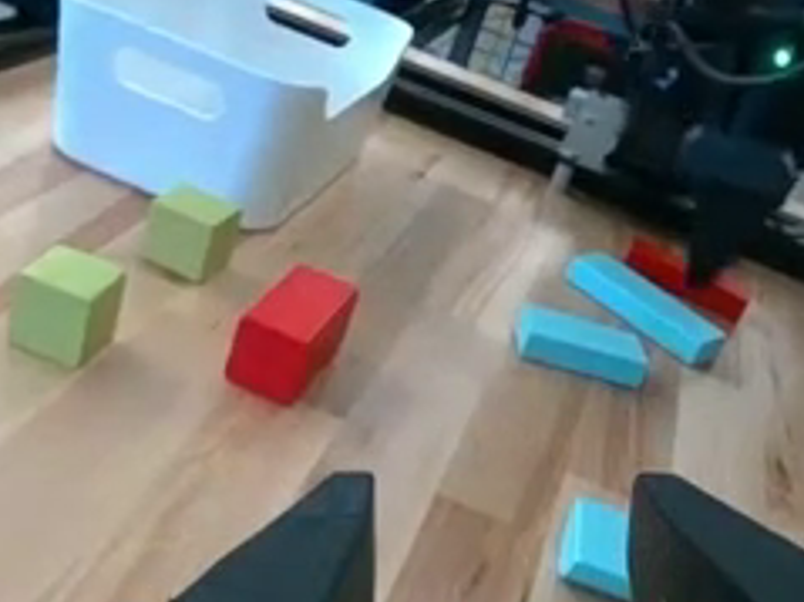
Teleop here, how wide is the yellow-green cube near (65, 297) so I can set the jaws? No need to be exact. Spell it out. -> thirty-seven millimetres
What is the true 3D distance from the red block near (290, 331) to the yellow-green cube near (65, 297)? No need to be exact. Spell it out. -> eighty-one millimetres
